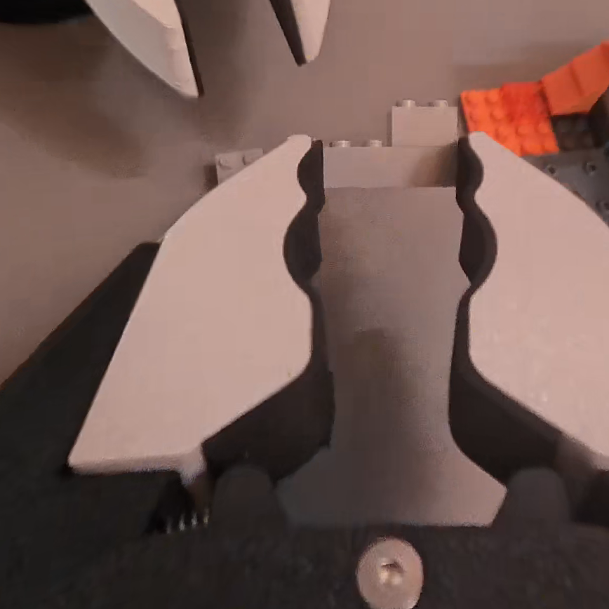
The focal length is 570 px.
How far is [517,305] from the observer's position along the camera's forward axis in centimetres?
8.0

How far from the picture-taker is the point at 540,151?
0.633 ft

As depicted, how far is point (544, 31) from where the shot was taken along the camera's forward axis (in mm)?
210

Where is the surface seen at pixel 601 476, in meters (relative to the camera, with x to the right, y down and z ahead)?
(0.033, 0.018, 0.063)

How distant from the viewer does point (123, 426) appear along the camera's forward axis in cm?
7.4

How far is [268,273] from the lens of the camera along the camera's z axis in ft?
0.295

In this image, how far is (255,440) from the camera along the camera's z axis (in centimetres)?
7.4

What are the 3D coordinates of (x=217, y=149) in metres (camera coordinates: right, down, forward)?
(-0.030, -0.058, 0.204)

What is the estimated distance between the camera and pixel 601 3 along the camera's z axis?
21.1cm

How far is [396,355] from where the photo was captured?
0.601ft

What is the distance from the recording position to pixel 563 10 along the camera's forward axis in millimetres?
212
